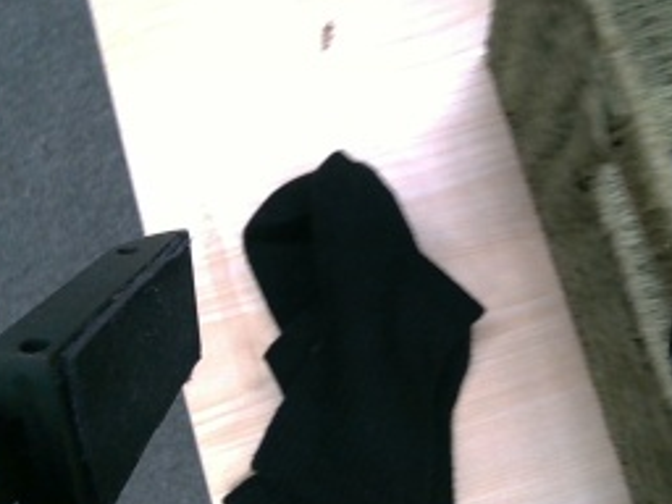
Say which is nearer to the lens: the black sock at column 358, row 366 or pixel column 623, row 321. pixel column 623, row 321
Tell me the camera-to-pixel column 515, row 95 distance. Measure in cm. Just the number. 23.4
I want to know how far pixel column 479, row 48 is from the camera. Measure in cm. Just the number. 26.4
